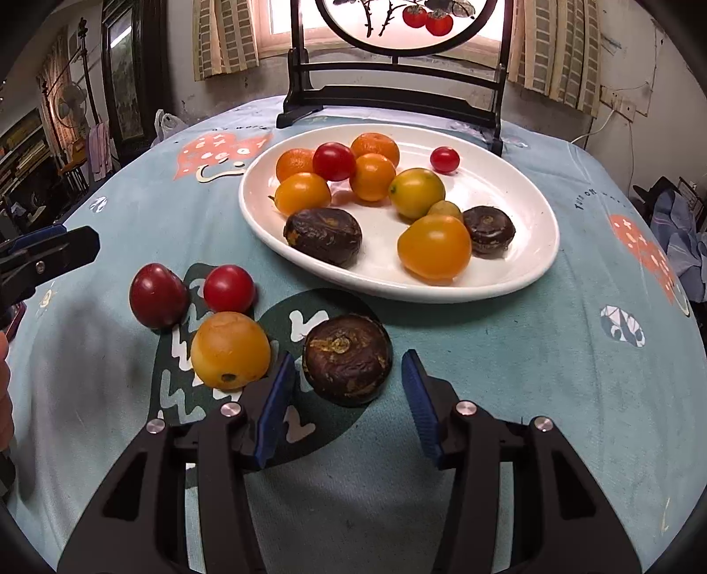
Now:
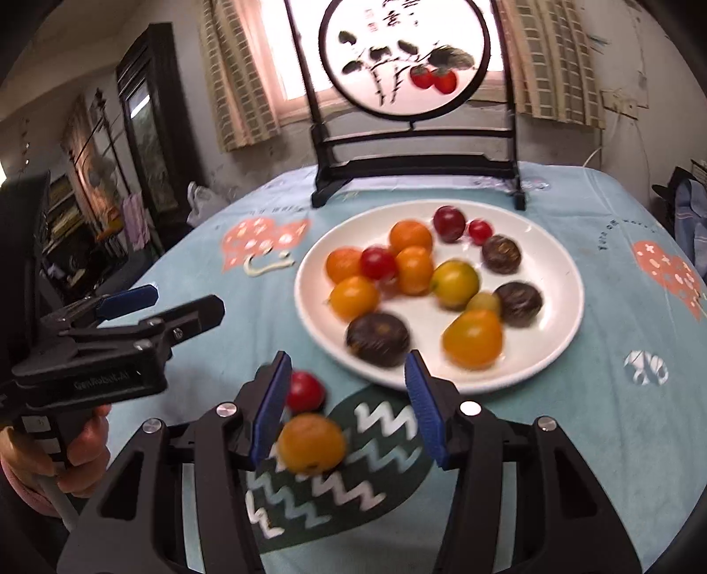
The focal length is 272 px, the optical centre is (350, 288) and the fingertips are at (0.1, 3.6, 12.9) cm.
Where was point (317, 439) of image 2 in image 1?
[235, 340]
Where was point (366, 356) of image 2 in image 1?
[306, 247]
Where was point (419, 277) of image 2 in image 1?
[378, 182]
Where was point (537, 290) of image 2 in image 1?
[509, 218]
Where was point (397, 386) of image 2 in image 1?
[339, 281]
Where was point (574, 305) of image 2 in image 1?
[548, 242]
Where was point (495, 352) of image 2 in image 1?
[458, 266]
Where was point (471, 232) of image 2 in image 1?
[441, 157]
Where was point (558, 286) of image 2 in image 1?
[531, 224]
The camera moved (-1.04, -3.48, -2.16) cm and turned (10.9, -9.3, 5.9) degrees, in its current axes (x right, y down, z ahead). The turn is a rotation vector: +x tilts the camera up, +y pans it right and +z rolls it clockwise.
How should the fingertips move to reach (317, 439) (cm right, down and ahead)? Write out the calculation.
In image 1: (235, 340)
Lens distortion: too large to triangulate
Estimated depth ≈ 12.9 cm
Right of the camera ≈ -1.8 cm
Down from the camera ≈ 8.1 cm
Offset = (right, down, depth) − fingertips = (-1.8, 8.1, 12.9) − (0.1, 3.6, 12.9) = (-1.9, 4.5, 0.0) cm
Between the fingers? no
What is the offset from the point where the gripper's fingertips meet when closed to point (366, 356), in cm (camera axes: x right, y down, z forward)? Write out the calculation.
In image 1: (306, 247)
Lens distortion: small
Corrected for the turn = (306, 247) rotated by (-10.9, 9.3, -5.9) degrees = (350, 302)
Shift in y = 302 − 356 = -54 px
Pixels from centre = 302 − 288 = 14 px
Depth = (focal length × move down − pixels from centre × move ahead) ÷ shift = (272 × (-3.48) − 14 × (-2.16)) ÷ (-54) = (-946.56 − (-30.24)) ÷ (-54) = -916.32 ÷ (-54) = 17.0 cm
Right of the camera ≈ 1.1 cm
Down from the camera ≈ 4.4 cm
Offset = (right, down, depth) − fingertips = (1.1, 4.4, 17.0) − (0.1, 3.6, 12.9) = (1.0, 0.8, 4.1) cm
Between the fingers? no
